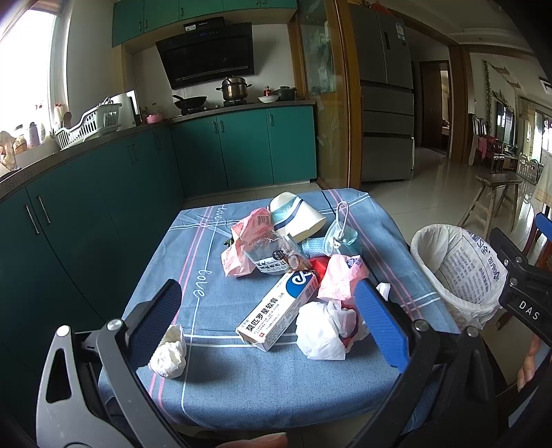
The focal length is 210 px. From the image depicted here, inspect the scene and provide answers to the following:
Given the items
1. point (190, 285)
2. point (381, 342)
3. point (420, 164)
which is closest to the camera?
point (381, 342)

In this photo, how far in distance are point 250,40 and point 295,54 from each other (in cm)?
52.8

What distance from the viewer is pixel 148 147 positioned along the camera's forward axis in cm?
117.0

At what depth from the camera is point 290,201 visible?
1.236 feet

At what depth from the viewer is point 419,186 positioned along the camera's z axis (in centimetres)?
175.9

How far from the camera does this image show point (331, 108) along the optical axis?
1361 millimetres

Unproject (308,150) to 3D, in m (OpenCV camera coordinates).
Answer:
(0.370, -0.648, 1.833)

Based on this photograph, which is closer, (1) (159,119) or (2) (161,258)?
(2) (161,258)

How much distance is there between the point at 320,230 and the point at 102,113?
113.4 cm

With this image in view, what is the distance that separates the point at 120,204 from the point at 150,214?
315mm

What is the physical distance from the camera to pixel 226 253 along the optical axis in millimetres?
349

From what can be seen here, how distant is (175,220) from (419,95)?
5181 millimetres

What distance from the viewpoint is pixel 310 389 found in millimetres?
172

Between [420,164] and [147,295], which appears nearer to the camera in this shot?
[147,295]

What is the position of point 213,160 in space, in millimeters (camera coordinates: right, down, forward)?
(-477, -536, 1766)

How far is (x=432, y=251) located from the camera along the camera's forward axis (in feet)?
1.377

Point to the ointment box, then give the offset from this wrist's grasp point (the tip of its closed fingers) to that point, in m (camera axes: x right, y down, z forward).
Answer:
(278, 308), offset (0.014, 0.075, 0.121)

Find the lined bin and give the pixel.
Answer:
(459, 265)

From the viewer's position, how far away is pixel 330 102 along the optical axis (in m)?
1.347
